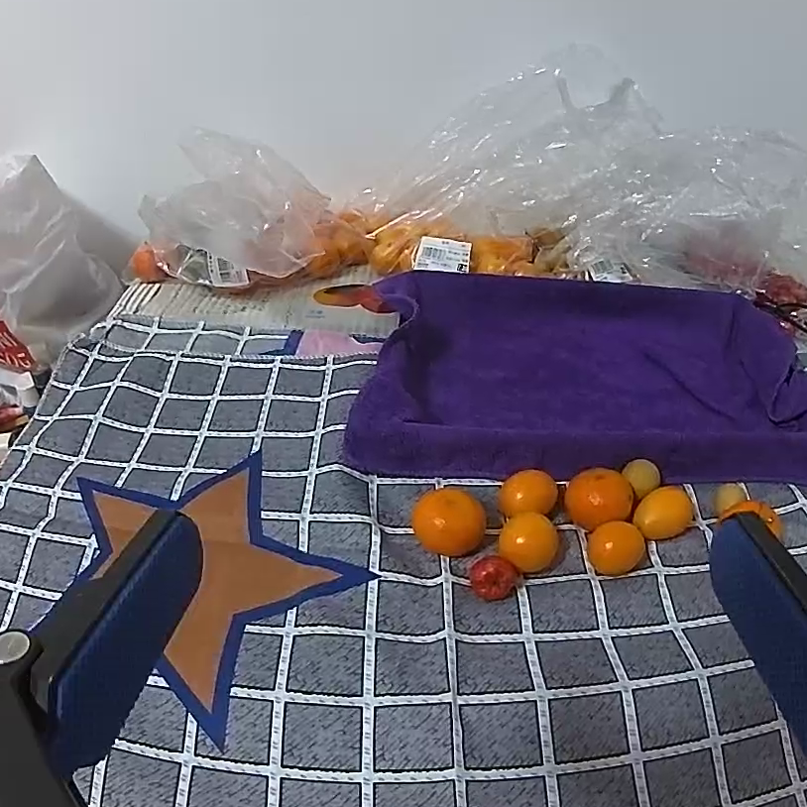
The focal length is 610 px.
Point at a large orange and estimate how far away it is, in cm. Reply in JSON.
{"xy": [597, 496], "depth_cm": 35.0}
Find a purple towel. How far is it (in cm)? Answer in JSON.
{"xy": [498, 375], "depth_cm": 48.0}
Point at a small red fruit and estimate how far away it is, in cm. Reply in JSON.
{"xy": [493, 577], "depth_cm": 30.9}
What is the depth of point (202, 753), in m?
0.22
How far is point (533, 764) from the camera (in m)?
0.23
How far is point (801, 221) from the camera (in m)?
0.63
